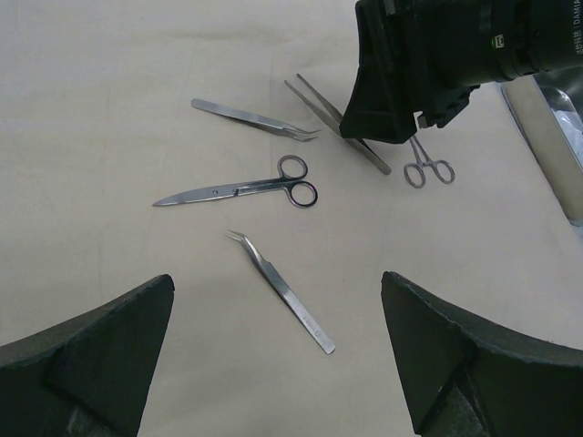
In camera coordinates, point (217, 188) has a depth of 11.3 inches.
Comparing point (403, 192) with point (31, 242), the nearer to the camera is point (31, 242).
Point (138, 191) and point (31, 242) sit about 2.9 inches from each other.
